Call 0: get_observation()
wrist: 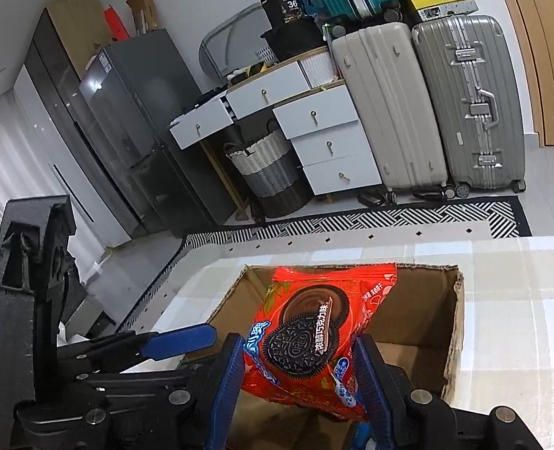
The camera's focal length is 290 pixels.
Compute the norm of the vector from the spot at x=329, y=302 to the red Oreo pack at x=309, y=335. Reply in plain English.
Roughly 1.9 cm in a straight line.
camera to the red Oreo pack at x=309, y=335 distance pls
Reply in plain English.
The depth is 12.0 cm.
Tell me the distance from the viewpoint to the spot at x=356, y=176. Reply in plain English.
157.1 cm or so.
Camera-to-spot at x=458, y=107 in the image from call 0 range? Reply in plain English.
About 104.2 cm.
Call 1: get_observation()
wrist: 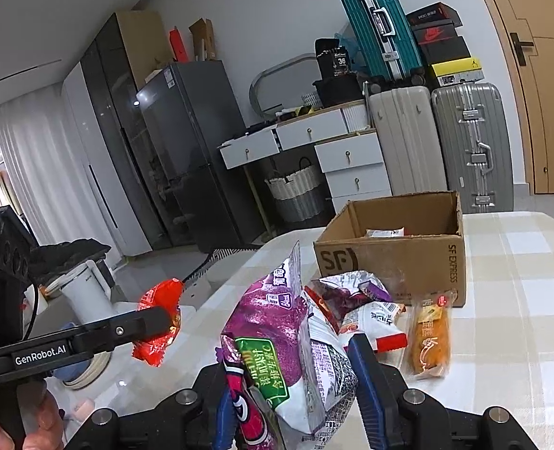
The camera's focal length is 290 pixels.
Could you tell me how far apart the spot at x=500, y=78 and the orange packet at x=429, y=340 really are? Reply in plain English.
My estimate is 230.7 cm.
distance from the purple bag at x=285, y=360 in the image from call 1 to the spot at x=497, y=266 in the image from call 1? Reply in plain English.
It comes to 45.5 cm.
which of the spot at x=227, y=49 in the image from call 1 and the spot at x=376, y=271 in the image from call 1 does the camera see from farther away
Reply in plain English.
The spot at x=227, y=49 in the image from call 1 is further away.
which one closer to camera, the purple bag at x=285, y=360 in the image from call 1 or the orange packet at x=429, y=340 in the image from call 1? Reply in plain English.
It's the purple bag.
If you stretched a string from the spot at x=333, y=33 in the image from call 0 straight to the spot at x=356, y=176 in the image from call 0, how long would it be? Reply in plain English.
About 78.9 cm apart.
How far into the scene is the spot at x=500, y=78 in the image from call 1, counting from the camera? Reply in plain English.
It's about 151.5 cm away.
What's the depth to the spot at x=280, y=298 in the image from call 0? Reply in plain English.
It's about 14.4 cm away.
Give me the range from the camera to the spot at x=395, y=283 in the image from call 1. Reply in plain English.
37.8 cm.
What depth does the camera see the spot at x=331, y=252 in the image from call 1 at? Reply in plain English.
41.7 cm from the camera.
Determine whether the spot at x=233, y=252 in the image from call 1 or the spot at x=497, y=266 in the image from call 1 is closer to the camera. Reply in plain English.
Should be the spot at x=497, y=266 in the image from call 1.
